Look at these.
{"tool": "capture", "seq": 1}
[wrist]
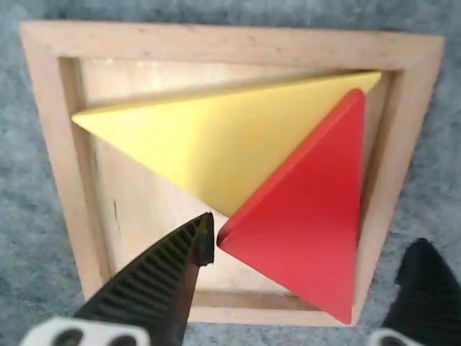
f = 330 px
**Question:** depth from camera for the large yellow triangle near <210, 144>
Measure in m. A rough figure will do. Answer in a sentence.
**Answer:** Seen from the camera, the large yellow triangle near <210, 144> lies at a depth of 0.11 meters.

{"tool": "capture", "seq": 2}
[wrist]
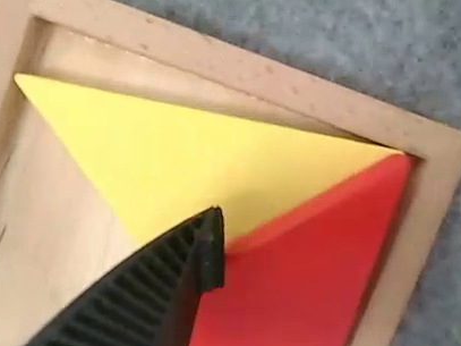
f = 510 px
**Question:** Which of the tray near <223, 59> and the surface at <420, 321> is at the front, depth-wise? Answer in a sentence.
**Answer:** Comparing the tray near <223, 59> and the surface at <420, 321>, the smaller distance from the camera belongs to the tray near <223, 59>.

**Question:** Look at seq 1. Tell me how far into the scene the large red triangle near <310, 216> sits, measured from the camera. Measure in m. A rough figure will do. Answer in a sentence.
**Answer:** The large red triangle near <310, 216> lies at roughly 0.11 meters from the camera.

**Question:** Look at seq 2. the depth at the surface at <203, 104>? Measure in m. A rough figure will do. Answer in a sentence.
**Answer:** From where the picture was taken, the surface at <203, 104> is about 0.13 meters away.

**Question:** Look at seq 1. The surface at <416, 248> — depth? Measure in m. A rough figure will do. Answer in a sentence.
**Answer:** In camera coordinates, the surface at <416, 248> has a depth of 0.11 meters.

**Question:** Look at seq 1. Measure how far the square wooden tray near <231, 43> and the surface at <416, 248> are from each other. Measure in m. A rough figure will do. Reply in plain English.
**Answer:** Straight-line distance, the square wooden tray near <231, 43> to the surface at <416, 248>: 0.09 meters.

